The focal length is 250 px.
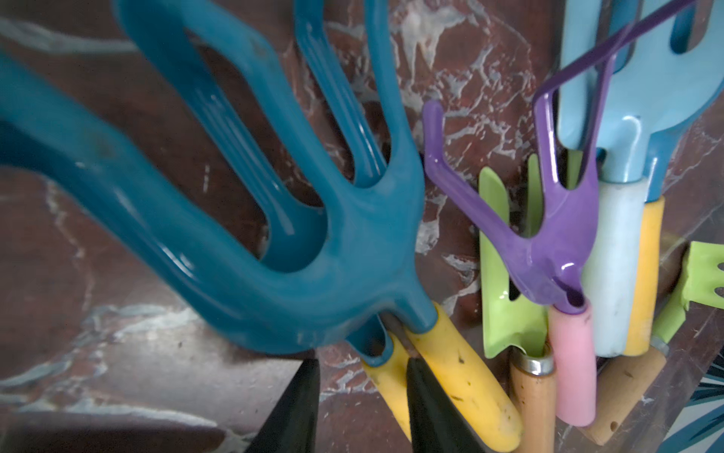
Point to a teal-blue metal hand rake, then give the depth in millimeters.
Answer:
(385, 382), 100 millimeters

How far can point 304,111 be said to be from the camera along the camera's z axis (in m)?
0.077

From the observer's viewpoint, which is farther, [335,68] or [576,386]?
[576,386]

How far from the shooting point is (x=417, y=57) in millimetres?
85

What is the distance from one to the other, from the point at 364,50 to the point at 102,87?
0.069 metres

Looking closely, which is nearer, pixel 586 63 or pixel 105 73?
pixel 105 73

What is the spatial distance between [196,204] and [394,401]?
0.324 ft

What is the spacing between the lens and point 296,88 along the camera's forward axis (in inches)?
2.95

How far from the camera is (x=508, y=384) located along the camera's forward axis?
0.500 ft

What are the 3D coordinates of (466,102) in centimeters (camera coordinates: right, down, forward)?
(4.0, -4.4, 9.6)

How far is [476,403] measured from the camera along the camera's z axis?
10.5 centimetres

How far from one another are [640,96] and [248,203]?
156 mm

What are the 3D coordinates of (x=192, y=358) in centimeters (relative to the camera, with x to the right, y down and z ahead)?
(-5.7, 4.2, 8.6)

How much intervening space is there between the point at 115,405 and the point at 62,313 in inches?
1.33

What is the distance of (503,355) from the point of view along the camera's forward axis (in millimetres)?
148

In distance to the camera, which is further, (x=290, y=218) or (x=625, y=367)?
(x=625, y=367)

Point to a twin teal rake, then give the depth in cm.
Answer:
[274,235], 7.9 cm

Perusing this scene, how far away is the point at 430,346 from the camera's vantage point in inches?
3.71

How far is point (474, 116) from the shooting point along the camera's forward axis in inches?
3.90
